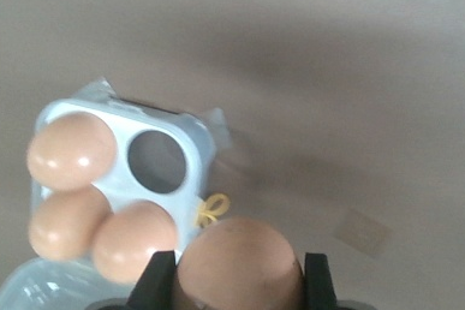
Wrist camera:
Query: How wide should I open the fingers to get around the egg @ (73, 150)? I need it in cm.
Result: 4.6
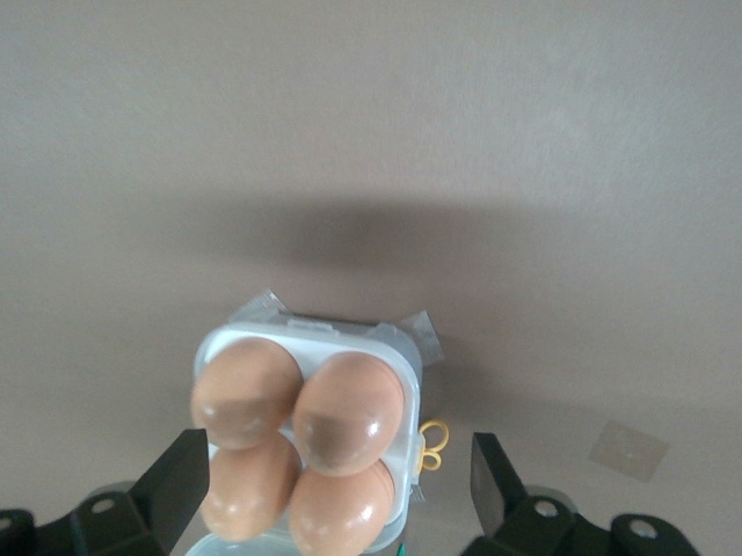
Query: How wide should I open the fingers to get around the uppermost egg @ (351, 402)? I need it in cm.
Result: 4.0
